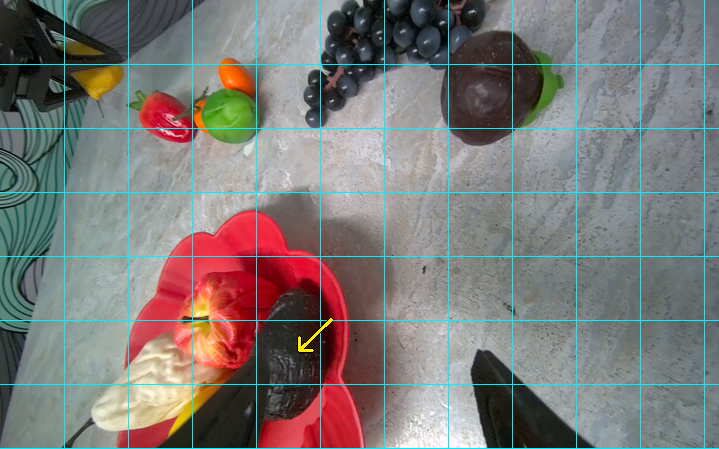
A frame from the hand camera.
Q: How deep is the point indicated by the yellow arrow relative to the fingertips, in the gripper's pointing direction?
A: The point indicated by the yellow arrow: 4.8 cm.
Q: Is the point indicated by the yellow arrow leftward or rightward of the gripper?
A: The answer is left.
